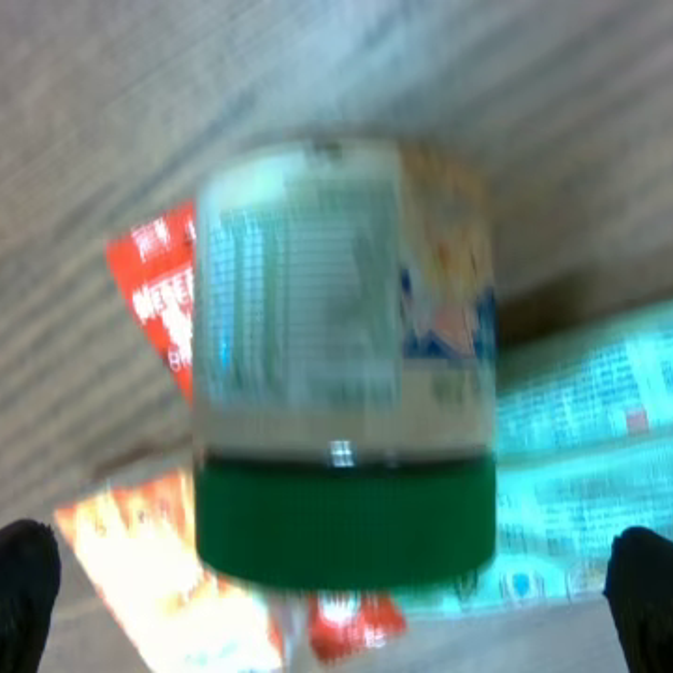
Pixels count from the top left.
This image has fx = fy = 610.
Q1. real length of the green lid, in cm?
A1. Approximately 6.0 cm

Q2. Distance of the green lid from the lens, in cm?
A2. Approximately 10.8 cm

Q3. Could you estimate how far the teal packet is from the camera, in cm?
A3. Approximately 15.4 cm

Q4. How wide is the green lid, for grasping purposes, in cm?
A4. Approximately 2.1 cm

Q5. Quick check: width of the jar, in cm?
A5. Approximately 6.0 cm

